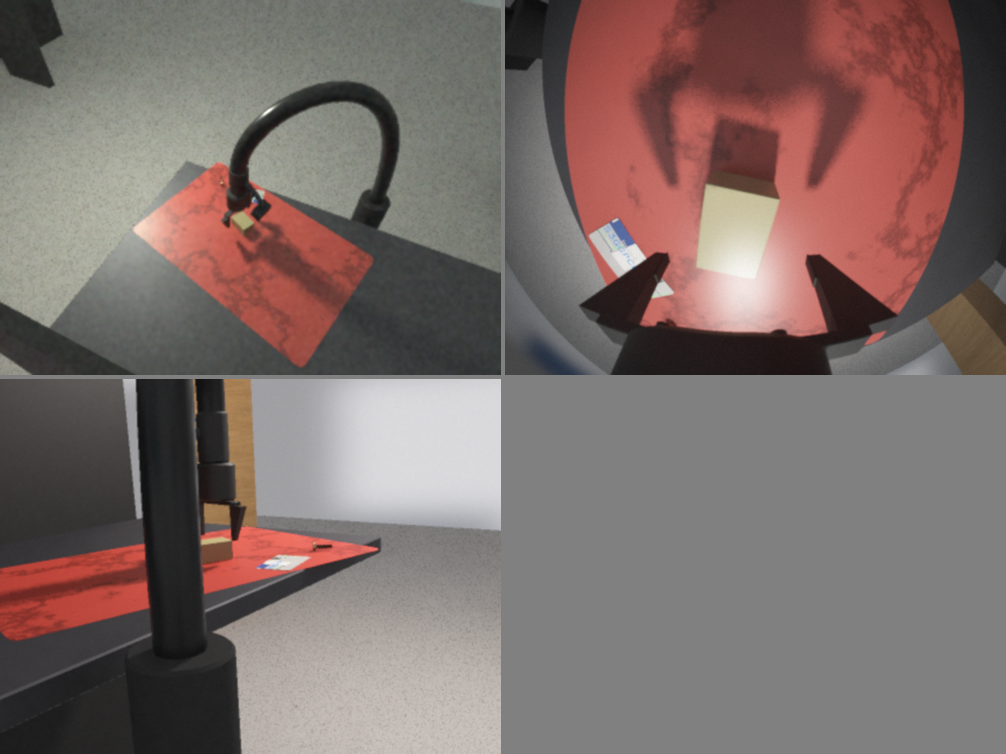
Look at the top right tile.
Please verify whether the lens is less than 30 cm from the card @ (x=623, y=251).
yes

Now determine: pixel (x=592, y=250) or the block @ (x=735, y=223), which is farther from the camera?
Pixel (x=592, y=250) is farther.

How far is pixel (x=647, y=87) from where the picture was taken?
Its depth is about 10.8 cm.

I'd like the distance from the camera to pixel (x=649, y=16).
9.1 cm.

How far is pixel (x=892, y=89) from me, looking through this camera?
It's roughly 10.8 cm from the lens.

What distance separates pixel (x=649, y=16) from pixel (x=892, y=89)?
I'd say 17.9 cm.

